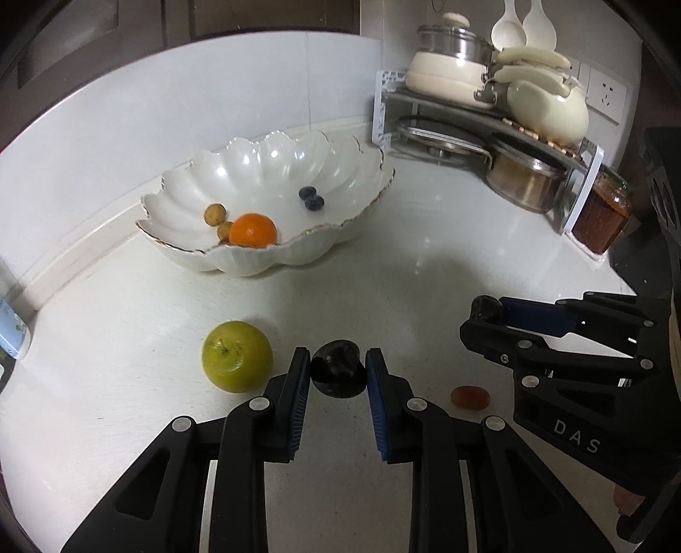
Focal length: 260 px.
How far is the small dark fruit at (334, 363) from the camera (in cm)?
12.6
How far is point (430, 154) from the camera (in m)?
0.476
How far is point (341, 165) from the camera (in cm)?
32.3
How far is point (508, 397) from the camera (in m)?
0.161
